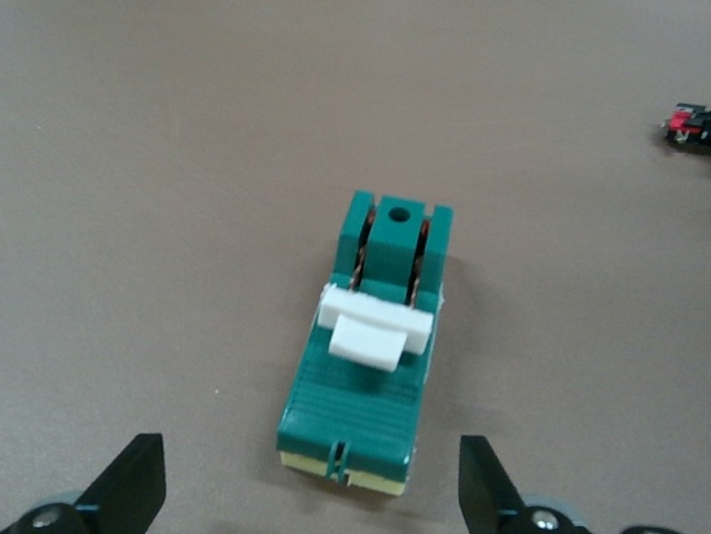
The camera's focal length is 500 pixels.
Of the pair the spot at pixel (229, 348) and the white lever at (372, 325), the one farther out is the spot at pixel (229, 348).
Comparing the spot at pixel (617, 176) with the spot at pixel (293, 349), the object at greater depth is the spot at pixel (617, 176).
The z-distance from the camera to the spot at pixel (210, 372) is 201mm.
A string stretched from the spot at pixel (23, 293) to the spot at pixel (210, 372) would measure 99mm.
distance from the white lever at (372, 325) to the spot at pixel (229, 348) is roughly 74mm
